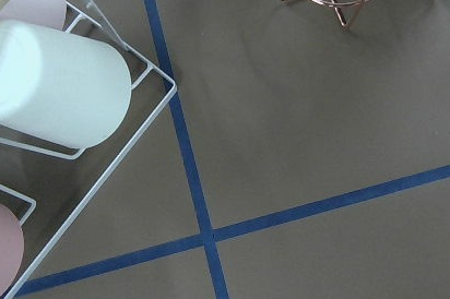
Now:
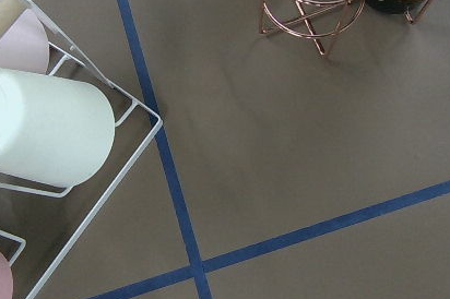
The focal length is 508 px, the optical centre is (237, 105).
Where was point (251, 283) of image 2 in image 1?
[261, 253]
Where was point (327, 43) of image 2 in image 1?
[349, 13]
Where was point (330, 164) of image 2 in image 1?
[346, 137]
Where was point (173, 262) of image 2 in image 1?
[183, 229]
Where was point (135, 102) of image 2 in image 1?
[151, 65]
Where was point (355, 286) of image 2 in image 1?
[366, 261]
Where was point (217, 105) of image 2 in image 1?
[234, 73]
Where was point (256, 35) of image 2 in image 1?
[276, 2]
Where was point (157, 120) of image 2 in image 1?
[172, 86]
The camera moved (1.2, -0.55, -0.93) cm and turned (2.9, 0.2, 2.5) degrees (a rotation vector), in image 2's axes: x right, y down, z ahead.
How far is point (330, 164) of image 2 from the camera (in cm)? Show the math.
Match in image 1: (346, 137)
Lens distortion: small
Without the rotation = (346, 137) rotated by (-2.9, -0.2, -2.5) degrees = (346, 158)
Shift in x = 346 - 330 = 16 px
Pixels from centre = 346 - 237 = 109 px
Depth = (focal length × move right - pixels from centre × move ahead) / shift = (508 × 1.2 - 109 × (-0.93)) / 16 = (609.6 - (-101.37)) / 16 = 710.97 / 16 = 44.4 cm
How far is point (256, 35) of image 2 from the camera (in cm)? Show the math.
Match in image 1: (276, 2)
Lens distortion: small
Without the rotation = (276, 2) rotated by (-2.9, -0.2, -2.5) degrees = (270, 27)
Shift in x = 270 - 256 = 14 px
Pixels from centre = 270 - 237 = 33 px
Depth = (focal length × move right - pixels from centre × move ahead) / shift = (508 × 1.2 - 33 × (-0.93)) / 14 = (609.6 - (-30.69)) / 14 = 640.29 / 14 = 45.7 cm
